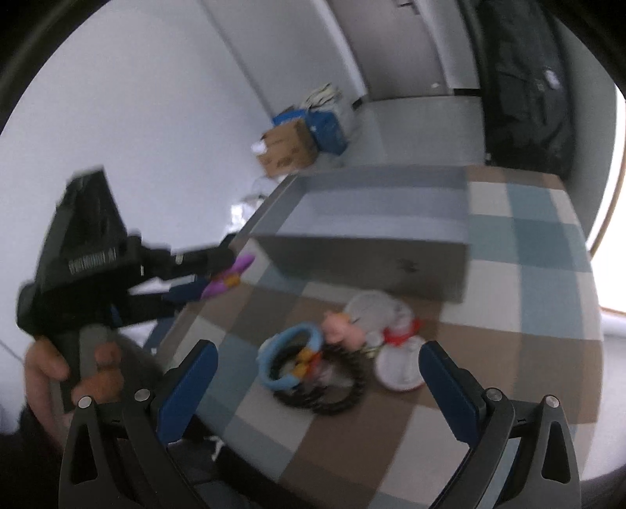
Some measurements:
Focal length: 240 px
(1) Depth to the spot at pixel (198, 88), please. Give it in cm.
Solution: About 78.5cm.
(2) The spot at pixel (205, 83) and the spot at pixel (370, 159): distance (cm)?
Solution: About 97.6cm.
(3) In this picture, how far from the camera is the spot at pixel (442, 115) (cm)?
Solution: About 133.1cm.
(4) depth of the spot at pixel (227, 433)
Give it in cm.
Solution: About 16.2cm.
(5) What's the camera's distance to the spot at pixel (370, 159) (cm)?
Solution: About 121.8cm.
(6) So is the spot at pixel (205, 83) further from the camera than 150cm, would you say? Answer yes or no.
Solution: No.
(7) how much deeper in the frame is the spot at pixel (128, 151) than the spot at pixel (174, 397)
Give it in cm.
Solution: About 58.2cm.
